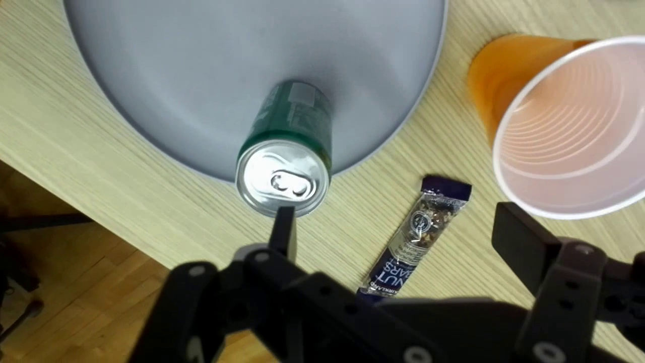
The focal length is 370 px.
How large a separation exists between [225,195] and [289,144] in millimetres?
170

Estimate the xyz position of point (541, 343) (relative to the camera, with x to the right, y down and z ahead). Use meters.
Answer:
(0.041, 0.032, 0.071)

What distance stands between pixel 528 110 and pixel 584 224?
146mm

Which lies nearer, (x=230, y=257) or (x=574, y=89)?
(x=574, y=89)

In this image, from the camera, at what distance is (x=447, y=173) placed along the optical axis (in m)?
0.320

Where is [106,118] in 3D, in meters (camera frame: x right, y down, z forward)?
(-0.188, -0.050, 0.315)

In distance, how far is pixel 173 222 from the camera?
1.202 ft

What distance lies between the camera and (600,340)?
40.6 cm

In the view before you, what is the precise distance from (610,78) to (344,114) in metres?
0.169

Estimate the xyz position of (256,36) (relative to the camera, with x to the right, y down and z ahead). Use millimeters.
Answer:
(-51, -103, 270)

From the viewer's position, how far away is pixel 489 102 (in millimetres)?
214

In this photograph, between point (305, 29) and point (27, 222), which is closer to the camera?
point (305, 29)

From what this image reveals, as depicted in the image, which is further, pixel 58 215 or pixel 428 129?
pixel 58 215

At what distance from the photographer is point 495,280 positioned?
0.378 meters

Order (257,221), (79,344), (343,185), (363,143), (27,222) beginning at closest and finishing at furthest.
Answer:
(363,143) < (343,185) < (257,221) < (27,222) < (79,344)

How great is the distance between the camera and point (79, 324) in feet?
5.331

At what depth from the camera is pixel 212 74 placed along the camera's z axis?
0.285 m

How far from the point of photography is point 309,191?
8.36 inches

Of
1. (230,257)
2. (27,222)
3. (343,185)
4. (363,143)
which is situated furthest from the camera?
(27,222)

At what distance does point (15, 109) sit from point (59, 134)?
38 mm

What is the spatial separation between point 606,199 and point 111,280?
5.470ft

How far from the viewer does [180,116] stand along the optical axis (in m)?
0.302

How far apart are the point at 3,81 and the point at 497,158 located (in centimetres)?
37.9
